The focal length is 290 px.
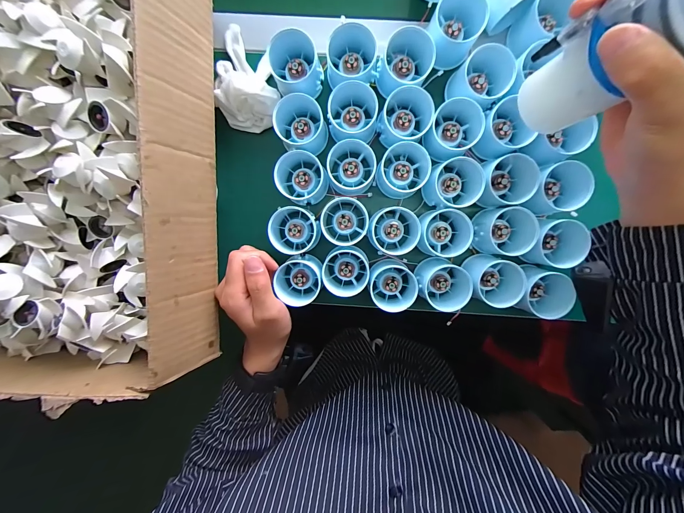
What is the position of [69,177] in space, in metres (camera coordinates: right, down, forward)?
(-0.230, -0.067, 0.246)

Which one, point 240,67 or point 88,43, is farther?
point 240,67

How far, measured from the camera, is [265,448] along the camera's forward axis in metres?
0.391

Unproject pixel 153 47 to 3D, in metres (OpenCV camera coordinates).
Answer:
(-0.154, -0.171, 0.237)

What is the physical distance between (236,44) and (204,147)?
143 mm

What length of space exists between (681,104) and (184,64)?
1.178 feet

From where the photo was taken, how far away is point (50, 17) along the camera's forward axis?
9.13 inches

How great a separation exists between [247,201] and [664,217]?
0.423 metres

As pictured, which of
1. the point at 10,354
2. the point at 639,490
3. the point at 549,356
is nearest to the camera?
the point at 639,490

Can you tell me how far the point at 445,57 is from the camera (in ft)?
1.015

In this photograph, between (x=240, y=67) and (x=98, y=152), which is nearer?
(x=98, y=152)

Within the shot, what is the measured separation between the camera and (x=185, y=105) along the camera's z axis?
0.268 metres

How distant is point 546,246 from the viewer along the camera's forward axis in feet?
1.081

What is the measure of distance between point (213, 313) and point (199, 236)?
8.7 centimetres

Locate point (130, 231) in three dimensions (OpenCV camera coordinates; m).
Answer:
(-0.200, -0.024, 0.274)

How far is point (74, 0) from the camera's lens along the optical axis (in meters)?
0.241

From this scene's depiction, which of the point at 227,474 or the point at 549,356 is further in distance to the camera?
the point at 549,356

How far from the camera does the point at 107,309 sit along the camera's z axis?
0.293 meters

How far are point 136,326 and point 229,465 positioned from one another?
21.9cm

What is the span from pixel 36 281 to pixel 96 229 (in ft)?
0.215

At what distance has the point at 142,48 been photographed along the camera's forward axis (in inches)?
9.06

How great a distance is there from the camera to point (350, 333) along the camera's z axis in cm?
55.6

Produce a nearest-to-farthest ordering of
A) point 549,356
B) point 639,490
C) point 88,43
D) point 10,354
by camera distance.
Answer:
point 88,43, point 639,490, point 10,354, point 549,356
